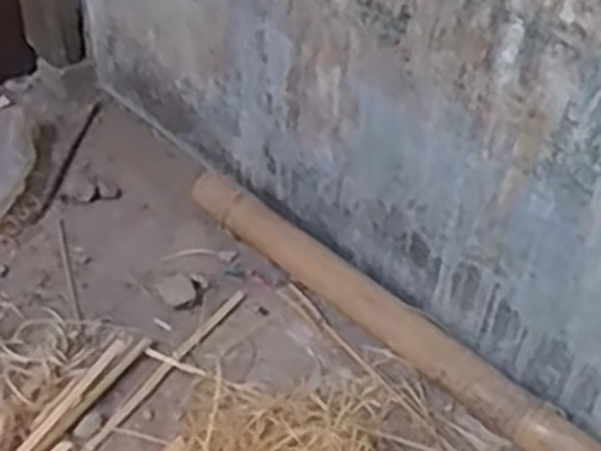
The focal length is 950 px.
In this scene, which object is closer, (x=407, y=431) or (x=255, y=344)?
(x=407, y=431)

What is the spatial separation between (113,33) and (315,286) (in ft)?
2.062

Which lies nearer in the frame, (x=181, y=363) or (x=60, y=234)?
(x=181, y=363)

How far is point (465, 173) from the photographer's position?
1164mm

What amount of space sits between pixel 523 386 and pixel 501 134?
14.03 inches

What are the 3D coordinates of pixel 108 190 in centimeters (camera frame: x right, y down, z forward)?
(-31.5, -5.6, 158.2)

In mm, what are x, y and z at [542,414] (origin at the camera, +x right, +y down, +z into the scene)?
(309, 241, 1195)

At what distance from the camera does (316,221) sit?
145.5 cm

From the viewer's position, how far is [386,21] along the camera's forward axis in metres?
1.139

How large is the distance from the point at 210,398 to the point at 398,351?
0.898ft

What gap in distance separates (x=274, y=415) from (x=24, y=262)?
550 millimetres

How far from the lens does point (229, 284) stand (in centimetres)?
141.6

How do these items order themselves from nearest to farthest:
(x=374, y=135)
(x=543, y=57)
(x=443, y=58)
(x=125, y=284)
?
(x=543, y=57)
(x=443, y=58)
(x=374, y=135)
(x=125, y=284)

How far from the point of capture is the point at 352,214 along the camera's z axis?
54.17 inches

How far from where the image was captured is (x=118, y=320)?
1397 millimetres

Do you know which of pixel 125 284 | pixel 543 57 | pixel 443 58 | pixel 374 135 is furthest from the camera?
pixel 125 284

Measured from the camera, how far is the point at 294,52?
129.4 cm

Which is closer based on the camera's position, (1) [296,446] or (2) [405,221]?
(1) [296,446]

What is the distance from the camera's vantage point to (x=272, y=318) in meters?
1.353

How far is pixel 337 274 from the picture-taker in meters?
1.363

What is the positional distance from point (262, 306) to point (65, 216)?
389mm

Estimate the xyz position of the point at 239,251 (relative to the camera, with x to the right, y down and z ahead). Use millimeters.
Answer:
(-94, 42, 1485)

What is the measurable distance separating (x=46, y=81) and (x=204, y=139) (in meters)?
0.390
